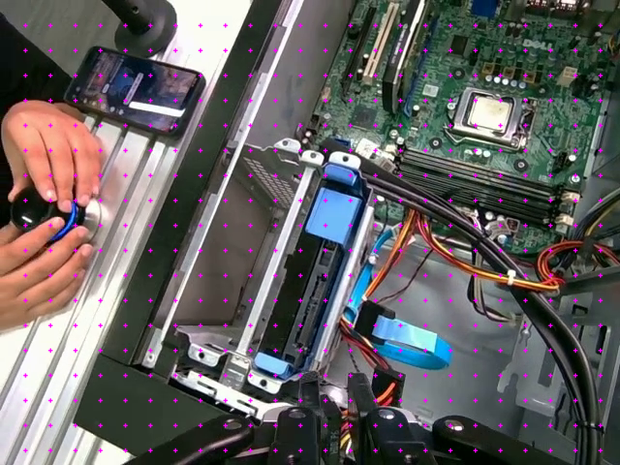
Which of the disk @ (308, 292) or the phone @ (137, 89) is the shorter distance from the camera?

The disk.

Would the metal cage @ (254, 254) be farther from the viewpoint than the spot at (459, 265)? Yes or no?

Yes.

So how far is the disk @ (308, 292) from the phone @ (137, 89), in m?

Approximately 0.355m.

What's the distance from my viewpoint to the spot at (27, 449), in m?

Approximately 0.364m.

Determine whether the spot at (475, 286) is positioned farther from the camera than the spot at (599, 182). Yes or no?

No.

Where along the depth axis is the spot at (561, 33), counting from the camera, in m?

Approximately 0.352m.

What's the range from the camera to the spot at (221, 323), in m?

Approximately 0.314m.

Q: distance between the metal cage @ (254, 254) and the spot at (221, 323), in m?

Approximately 0.072m.

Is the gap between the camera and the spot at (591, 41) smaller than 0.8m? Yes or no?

Yes.

